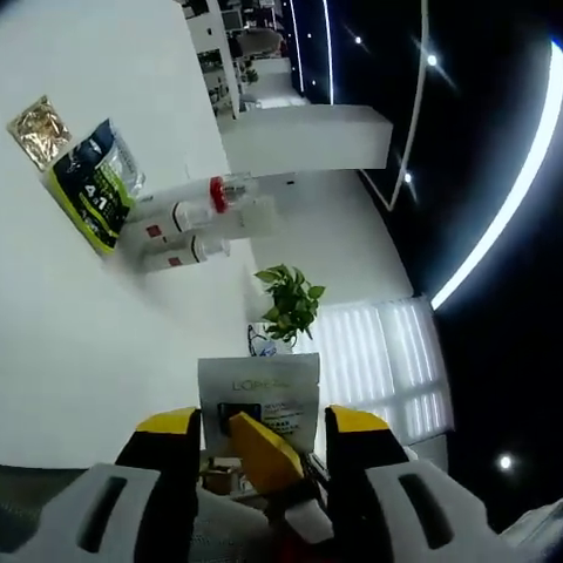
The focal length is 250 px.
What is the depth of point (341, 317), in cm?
264.5
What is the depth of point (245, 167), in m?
2.751
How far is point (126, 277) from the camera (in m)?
0.267
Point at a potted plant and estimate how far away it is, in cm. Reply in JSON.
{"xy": [293, 296], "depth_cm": 112.6}
